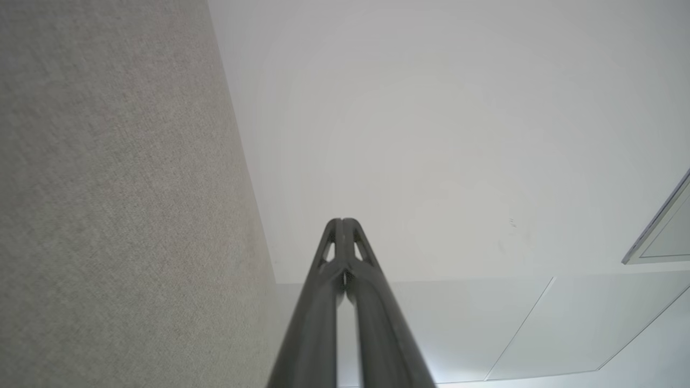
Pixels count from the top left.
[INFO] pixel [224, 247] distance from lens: 30.6 cm
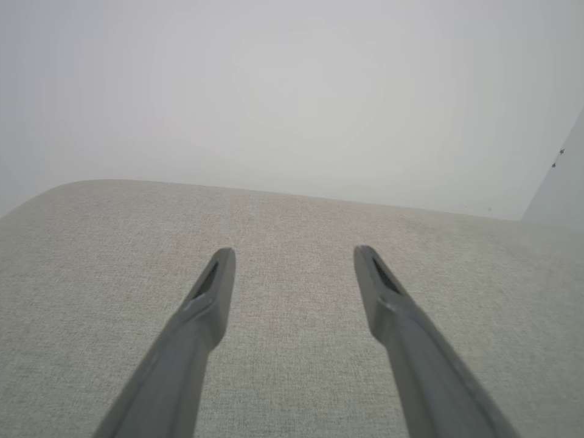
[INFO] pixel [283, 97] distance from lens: 58.0 cm
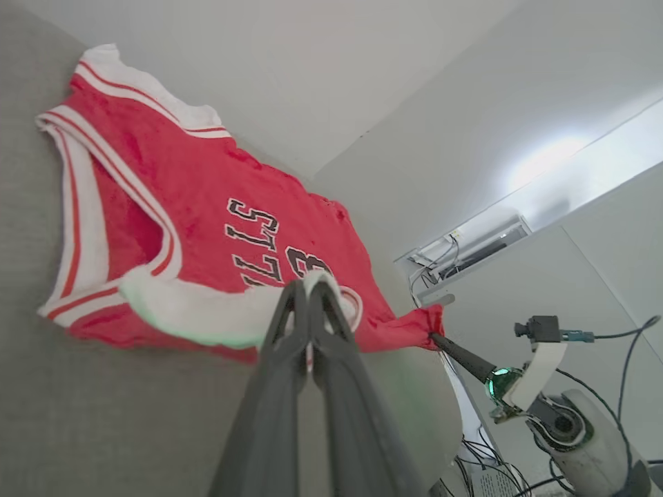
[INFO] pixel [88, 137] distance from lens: 22.9 cm
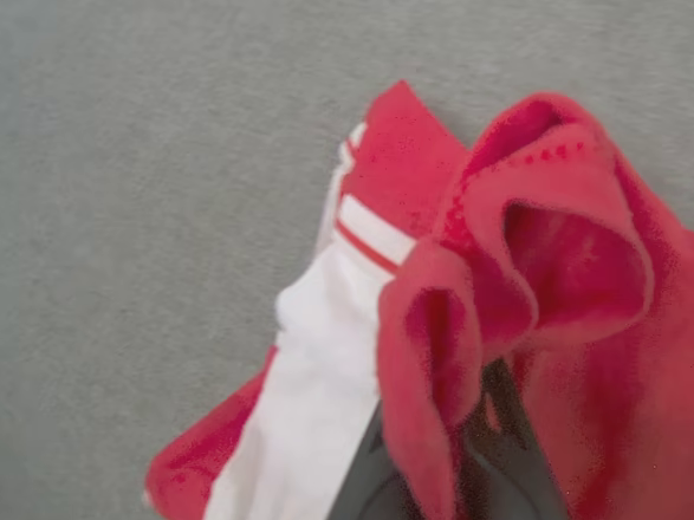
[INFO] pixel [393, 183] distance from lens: 18.1 cm
